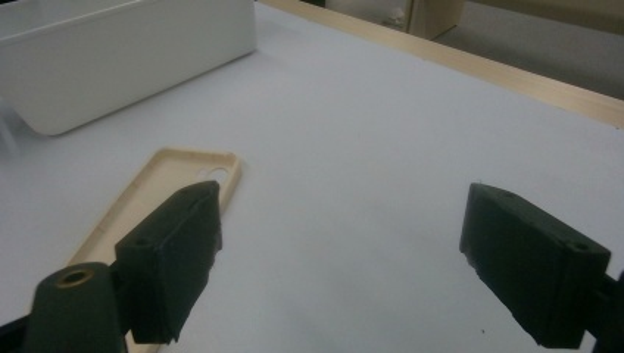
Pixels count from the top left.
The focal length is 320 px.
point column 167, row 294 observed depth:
0.066 m
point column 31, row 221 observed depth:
0.241 m
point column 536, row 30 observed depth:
1.992 m
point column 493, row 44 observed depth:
1.887 m
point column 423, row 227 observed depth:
0.226 m
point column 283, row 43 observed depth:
0.437 m
